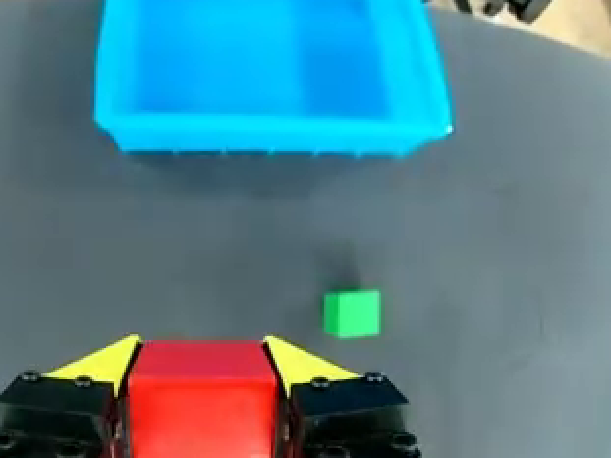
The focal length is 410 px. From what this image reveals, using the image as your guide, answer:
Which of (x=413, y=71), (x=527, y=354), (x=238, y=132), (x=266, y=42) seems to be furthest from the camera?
(x=527, y=354)

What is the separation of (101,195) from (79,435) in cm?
22.7

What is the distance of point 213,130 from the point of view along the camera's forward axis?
23.2cm

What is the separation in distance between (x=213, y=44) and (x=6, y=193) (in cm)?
19.7

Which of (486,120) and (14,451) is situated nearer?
(14,451)

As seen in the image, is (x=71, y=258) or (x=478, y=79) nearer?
(x=71, y=258)

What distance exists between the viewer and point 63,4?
0.27 meters

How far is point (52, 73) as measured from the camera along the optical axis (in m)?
0.26

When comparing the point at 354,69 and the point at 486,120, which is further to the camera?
the point at 486,120

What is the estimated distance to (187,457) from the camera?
0.09 metres

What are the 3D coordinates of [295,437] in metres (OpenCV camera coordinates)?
(0.000, 0.045, 0.082)

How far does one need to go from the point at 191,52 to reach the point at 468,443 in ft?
1.36

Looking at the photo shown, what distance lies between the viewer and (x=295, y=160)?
30.6 centimetres

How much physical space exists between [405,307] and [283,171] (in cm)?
14.3

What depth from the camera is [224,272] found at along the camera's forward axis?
0.926ft

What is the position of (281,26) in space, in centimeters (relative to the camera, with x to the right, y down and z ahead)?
(-1.4, -16.7, 31.6)

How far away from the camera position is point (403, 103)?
1.013ft

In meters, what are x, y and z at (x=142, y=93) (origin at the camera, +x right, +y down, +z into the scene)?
(-0.118, -0.101, 0.278)

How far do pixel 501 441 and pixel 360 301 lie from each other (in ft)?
0.79

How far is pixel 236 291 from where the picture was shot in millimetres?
283

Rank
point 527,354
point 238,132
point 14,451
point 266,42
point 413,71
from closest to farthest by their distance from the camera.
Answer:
point 14,451, point 238,132, point 413,71, point 266,42, point 527,354

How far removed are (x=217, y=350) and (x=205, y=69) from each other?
247 mm

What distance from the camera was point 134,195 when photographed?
0.882ft
